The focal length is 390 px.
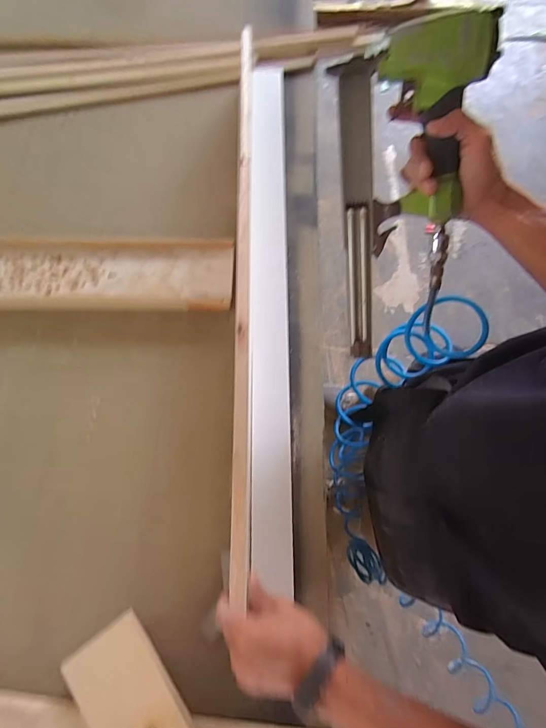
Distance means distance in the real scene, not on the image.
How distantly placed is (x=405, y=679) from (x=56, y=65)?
170.8 cm

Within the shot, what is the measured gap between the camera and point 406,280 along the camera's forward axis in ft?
5.074

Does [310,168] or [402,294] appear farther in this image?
[402,294]

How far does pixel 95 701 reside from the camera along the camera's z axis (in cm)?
44.6

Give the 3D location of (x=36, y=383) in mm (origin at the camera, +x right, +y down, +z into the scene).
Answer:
(-350, 28, 582)

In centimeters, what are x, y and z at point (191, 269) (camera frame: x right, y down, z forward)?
(-13.3, -15.3, 63.7)

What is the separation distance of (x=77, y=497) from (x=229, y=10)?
1293 millimetres

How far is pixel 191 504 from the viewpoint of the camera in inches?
22.20

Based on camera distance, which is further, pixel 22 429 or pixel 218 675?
pixel 22 429

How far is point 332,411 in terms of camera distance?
1.345 m

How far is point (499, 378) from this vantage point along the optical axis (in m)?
0.363

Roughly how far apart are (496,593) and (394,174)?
5.832ft

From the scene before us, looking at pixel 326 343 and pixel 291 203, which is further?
pixel 326 343

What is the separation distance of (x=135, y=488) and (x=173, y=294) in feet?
0.972

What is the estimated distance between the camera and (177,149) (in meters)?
0.876

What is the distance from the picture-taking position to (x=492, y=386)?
35.6 centimetres

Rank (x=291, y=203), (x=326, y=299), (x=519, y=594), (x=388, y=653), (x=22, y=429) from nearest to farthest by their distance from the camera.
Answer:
(x=519, y=594) → (x=22, y=429) → (x=291, y=203) → (x=388, y=653) → (x=326, y=299)

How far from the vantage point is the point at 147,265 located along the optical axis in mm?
635

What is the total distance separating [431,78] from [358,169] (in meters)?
0.132

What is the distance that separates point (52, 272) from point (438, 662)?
4.660 feet

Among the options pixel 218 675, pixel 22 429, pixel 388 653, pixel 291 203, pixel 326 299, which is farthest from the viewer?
pixel 326 299

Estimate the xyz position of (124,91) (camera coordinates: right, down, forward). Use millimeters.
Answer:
(-287, -524, 757)

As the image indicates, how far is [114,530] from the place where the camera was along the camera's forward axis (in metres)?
0.538
